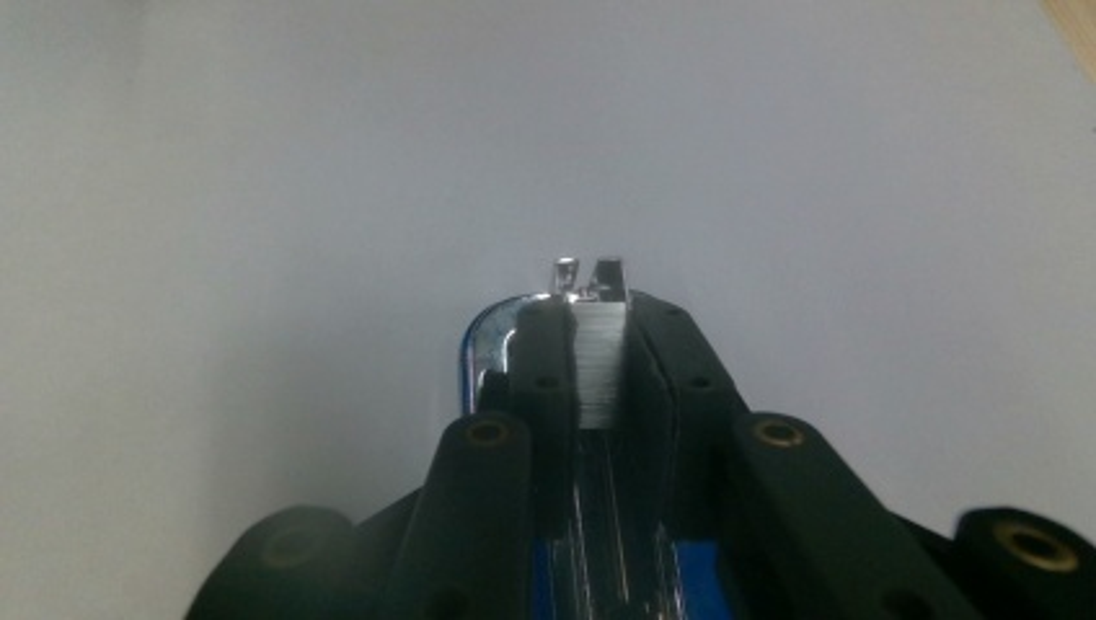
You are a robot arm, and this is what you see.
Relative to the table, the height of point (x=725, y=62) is 0.0 centimeters.
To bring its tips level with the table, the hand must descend 3.7 centimeters.
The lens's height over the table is 14.2 centimeters.
